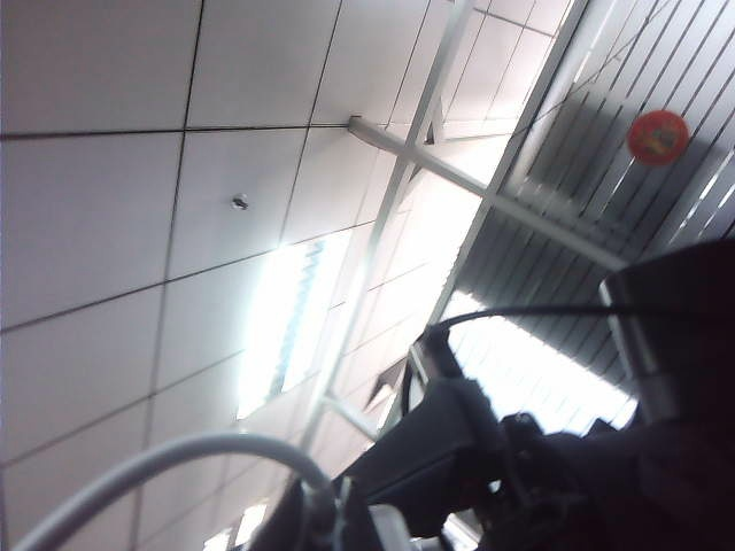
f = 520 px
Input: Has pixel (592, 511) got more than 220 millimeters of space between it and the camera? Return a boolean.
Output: False
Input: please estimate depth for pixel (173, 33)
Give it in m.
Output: 1.412
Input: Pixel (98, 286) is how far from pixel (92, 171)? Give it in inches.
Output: 15.8
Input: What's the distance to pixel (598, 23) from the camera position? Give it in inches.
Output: 64.9
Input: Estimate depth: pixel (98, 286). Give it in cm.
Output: 166.0
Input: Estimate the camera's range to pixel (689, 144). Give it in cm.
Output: 157.8
